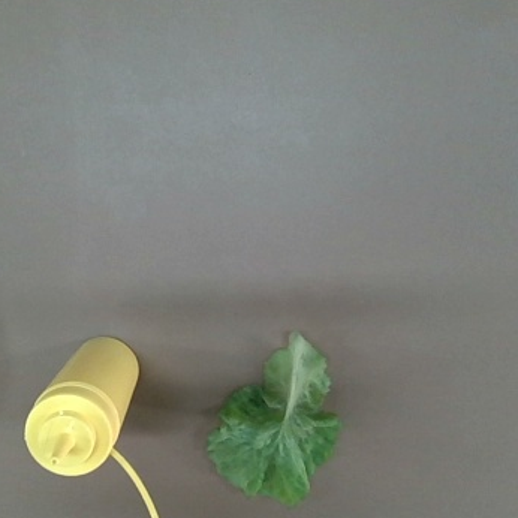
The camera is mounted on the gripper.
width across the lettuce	14.4cm.
